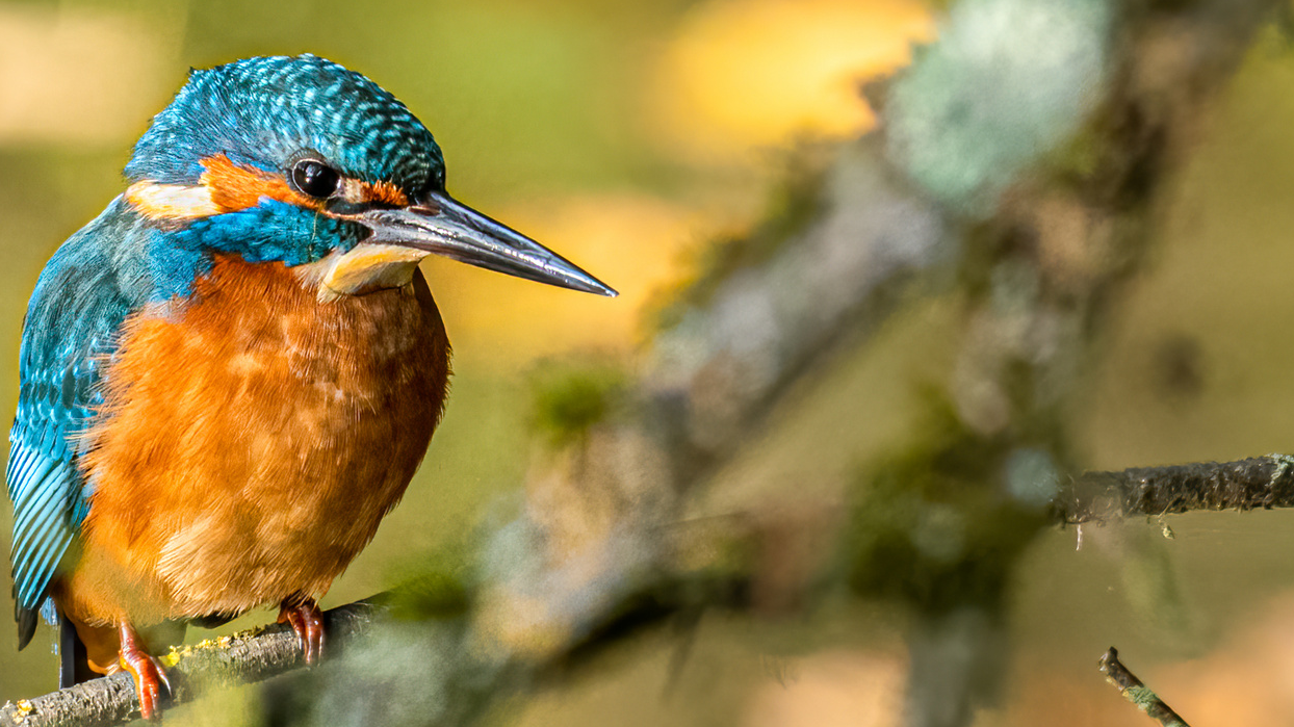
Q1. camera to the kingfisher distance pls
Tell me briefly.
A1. 0.245 m.

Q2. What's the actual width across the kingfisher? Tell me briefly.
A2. I'd say 0.063 m.

